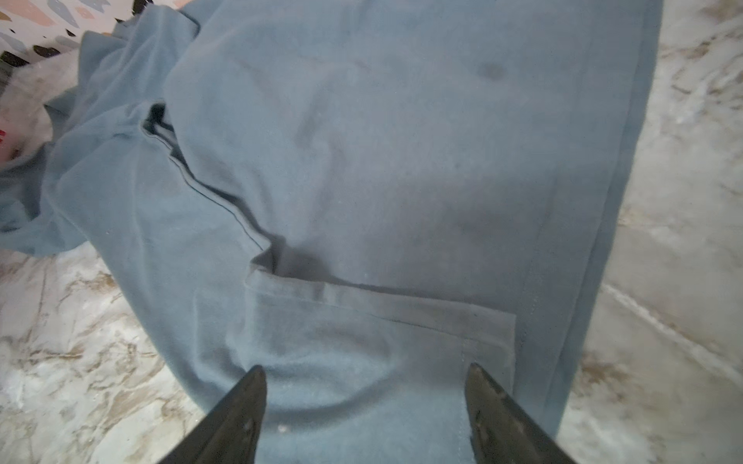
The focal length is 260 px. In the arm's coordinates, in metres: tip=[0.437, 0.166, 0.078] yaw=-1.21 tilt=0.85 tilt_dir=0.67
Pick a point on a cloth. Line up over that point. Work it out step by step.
Cloth: pixel (339, 181)
Where the gripper would land: (397, 359)
Offset right in the image ≈ -0.035 m
Offset up in the image ≈ 0.108 m
Image right, in the arm's axes = (cos(yaw), sin(yaw)) = (cos(-1.21), sin(-1.21)) = (0.353, -0.936)
Image up, in the arm's axes = (-sin(yaw), cos(yaw)) = (0.936, 0.353)
Move = offset right × image right + offset up × image up = -0.035 × (0.353, -0.936) + 0.108 × (0.936, 0.353) = (0.089, 0.071) m
Target = tip + move = (0.437, 0.166) + (0.089, 0.071) = (0.526, 0.237) m
Length of the move = √(0.089² + 0.071²) = 0.114 m
Lined up before moving (within 0.02 m)? 0.114 ≥ 0.02, so no
